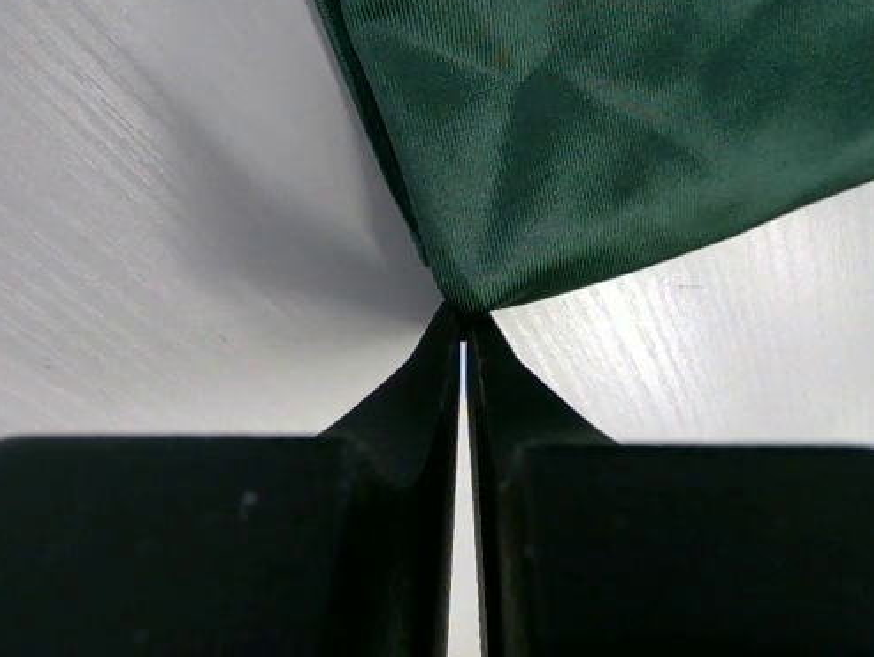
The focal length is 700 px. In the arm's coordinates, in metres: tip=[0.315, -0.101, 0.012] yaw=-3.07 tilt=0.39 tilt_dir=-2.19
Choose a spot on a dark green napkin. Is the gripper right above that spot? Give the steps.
Dark green napkin: pixel (628, 32)
Going straight down, the gripper lands at: (457, 314)
Error right in the image ≈ 0.033 m
Error up in the image ≈ 0.059 m
Image right, in the arm's axes = (cos(yaw), sin(yaw)) = (cos(-3.07), sin(-3.07)) = (-0.997, -0.072)
Image up, in the arm's axes = (-sin(yaw), cos(yaw)) = (0.072, -0.997)
Move = error right × image right + error up × image up = 0.033 × (-0.997, -0.072) + 0.059 × (0.072, -0.997) = (-0.029, -0.061) m
Target = tip + move = (0.315, -0.101) + (-0.029, -0.061) = (0.286, -0.162) m
Length of the move = √((-0.029)² + (-0.061)²) = 0.068 m
Lined up (within 0.02 m)? 0.068 ≥ 0.02, so no
